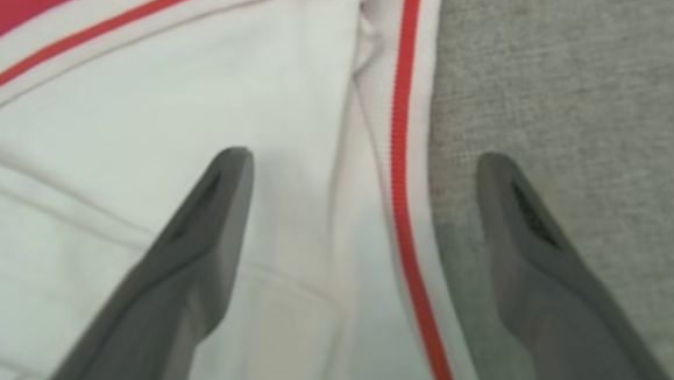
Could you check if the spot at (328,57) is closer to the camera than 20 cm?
Yep
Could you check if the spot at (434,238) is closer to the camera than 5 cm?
Nope
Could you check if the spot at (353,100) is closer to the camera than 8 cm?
Nope
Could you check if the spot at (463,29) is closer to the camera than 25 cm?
Yep
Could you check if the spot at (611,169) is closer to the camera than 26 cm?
Yep
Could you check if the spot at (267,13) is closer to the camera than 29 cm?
Yep
